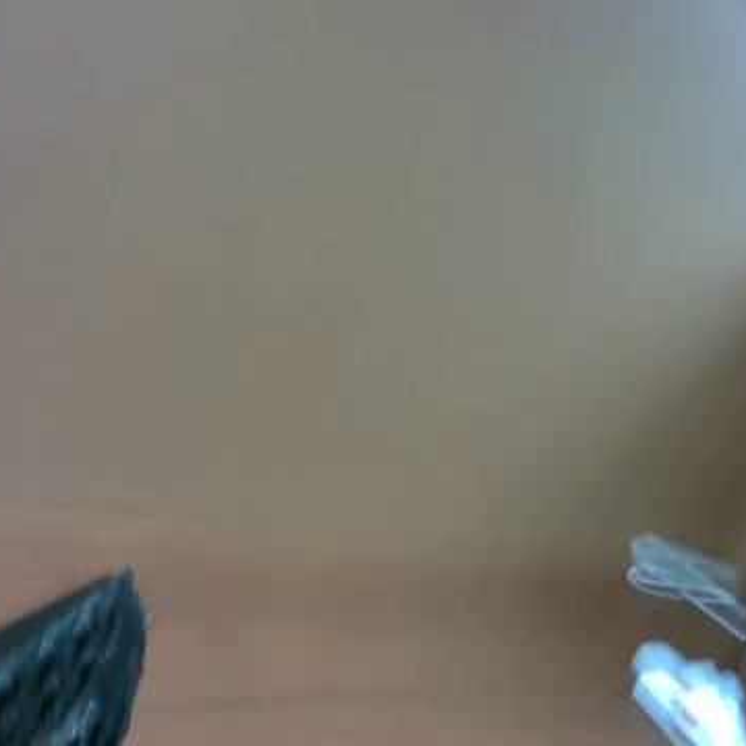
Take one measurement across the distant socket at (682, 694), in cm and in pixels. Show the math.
True size ≈ 11.2 cm
Edge pixels: (633, 694), (744, 694)
Size in the image = 744 − 633 = 111 px
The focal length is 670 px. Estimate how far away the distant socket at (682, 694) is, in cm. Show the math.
Distance from the camera = focal length × true size ÷ size in the image = 670 × 11.2 ÷ 111 = 67.6 cm
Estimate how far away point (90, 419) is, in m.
0.576
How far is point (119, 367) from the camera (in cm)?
57.2
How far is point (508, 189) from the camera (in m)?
0.681
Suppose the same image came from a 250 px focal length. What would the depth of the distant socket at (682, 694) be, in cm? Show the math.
Distance from the camera = focal length × true size ÷ size in the image = 250 × 11.2 ÷ 111 = 25.2 cm
